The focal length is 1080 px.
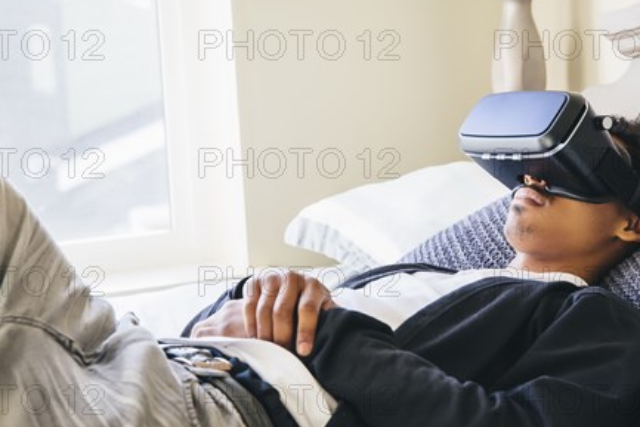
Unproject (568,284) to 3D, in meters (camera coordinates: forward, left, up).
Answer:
(1.38, -0.32, -0.09)

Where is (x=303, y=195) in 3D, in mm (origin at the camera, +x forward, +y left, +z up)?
(2448, 37, 40)

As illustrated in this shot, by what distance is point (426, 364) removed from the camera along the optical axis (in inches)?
47.4

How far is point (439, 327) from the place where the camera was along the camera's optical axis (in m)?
1.34

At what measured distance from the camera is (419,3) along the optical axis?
2488mm

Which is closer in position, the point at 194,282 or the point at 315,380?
the point at 315,380

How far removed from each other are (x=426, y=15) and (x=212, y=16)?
0.50 meters

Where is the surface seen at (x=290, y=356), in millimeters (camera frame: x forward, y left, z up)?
(1226, 34, -163)

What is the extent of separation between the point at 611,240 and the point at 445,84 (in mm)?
1087

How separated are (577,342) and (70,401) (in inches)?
23.0

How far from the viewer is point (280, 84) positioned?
2381 millimetres

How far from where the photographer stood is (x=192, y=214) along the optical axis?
259cm

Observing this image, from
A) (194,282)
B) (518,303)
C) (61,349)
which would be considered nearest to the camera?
(61,349)

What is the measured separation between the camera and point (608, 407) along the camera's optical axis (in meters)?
1.18

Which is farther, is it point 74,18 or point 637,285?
point 74,18

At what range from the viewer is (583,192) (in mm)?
1452

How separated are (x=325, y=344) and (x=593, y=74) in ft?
4.35

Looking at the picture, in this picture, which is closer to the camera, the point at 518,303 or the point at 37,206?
the point at 518,303

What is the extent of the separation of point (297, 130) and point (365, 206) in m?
0.38

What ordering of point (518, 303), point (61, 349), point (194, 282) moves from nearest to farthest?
1. point (61, 349)
2. point (518, 303)
3. point (194, 282)

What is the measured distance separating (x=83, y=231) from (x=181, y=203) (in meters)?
0.24

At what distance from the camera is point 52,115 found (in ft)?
8.04

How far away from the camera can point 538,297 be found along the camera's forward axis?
1338mm
